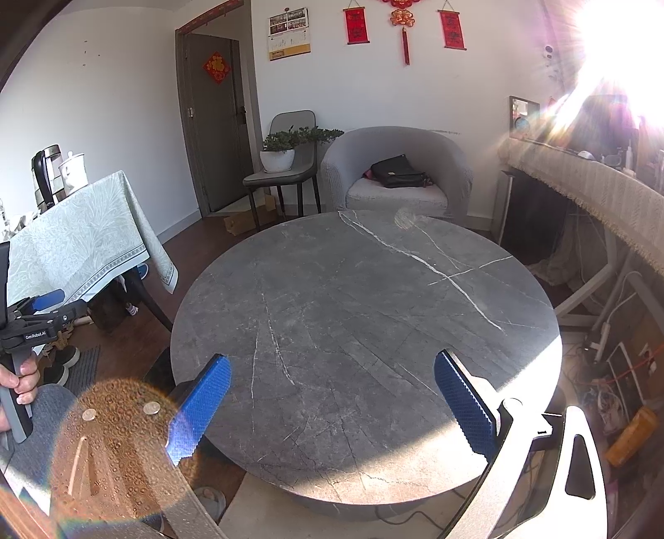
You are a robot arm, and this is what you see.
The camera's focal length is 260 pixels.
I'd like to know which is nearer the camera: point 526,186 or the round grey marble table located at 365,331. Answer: the round grey marble table located at 365,331
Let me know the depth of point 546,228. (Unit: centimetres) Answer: 114.4 cm
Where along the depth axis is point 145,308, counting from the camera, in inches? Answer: 44.6 in
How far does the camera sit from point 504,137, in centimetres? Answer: 118.5 cm
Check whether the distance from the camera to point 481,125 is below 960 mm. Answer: no
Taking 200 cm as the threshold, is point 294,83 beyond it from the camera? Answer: no
